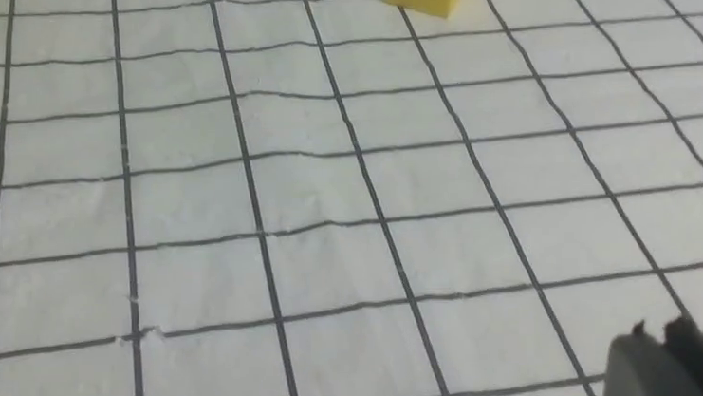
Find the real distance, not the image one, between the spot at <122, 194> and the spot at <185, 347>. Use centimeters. 7.9 cm
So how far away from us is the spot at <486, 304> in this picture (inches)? 12.1 in
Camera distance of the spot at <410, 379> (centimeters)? 28.4 cm
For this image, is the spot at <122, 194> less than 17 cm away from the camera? no
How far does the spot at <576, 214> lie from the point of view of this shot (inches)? 13.5 in
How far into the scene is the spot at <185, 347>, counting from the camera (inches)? 11.3 in
